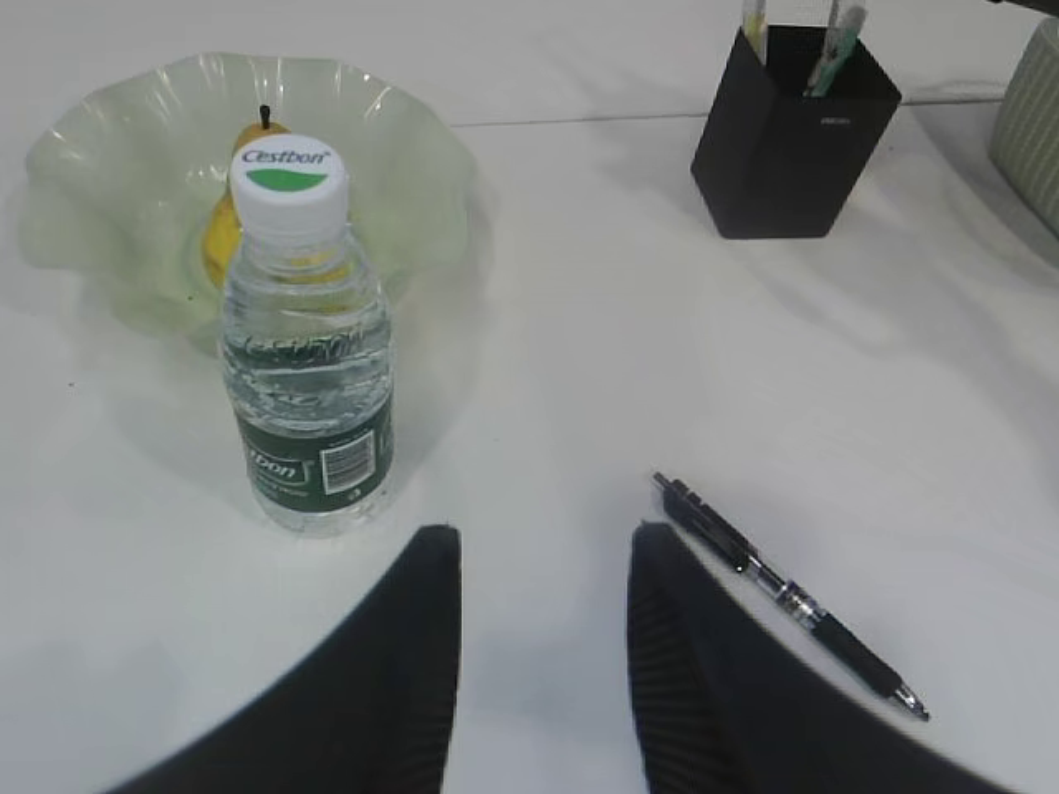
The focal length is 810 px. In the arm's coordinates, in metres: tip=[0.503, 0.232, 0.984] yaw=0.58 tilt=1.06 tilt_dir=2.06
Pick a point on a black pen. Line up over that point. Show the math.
Black pen: at (786, 597)
Where the gripper would land: below the image
Offset right in the image: about 0.144 m
Offset up in the image: about 0.097 m
Image right, in the arm's axes = (cos(yaw), sin(yaw)) = (cos(0.58), sin(0.58)) = (0.836, 0.548)
Image up, in the arm's axes = (-sin(yaw), cos(yaw)) = (-0.548, 0.836)
Move = offset right * image right + offset up * image up = 0.144 * (0.836, 0.548) + 0.097 * (-0.548, 0.836) = (0.067, 0.160) m
Target = tip + move = (0.503, 0.232) + (0.067, 0.160) = (0.570, 0.392) m
Length of the move = sqrt(0.067^2 + 0.160^2) = 0.173 m
Already lined up (within 0.02 m)? 0.173 >= 0.02, so no
